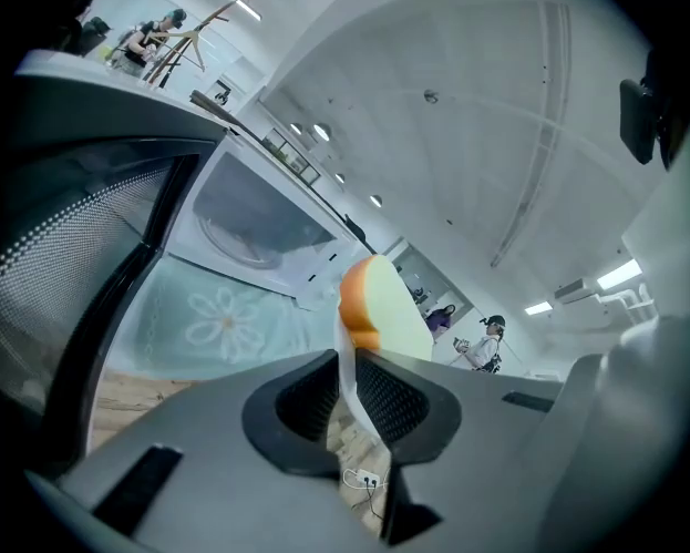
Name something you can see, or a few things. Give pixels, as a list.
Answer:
- open white microwave (254, 229)

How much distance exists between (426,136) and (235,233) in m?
3.889

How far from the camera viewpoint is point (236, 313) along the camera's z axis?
289mm

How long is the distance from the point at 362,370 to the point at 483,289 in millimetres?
5716

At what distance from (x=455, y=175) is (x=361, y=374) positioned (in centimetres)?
427.8

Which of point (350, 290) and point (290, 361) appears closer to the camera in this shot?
point (290, 361)

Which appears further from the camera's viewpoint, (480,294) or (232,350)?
(480,294)

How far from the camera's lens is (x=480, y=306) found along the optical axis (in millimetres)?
4104

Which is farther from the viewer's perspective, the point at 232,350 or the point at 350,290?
the point at 232,350

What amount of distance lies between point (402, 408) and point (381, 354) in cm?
3.7

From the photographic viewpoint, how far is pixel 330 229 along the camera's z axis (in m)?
0.356

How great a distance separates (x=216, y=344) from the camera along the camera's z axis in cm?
21.8

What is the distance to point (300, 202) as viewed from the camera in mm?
281

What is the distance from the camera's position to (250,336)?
0.923 ft

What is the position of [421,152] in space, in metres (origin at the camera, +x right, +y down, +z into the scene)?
(1.691, -2.722, 2.973)

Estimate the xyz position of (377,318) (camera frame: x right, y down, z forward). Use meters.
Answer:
(0.022, 0.029, 0.112)

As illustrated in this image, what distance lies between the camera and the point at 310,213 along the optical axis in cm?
30.5

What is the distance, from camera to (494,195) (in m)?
2.480
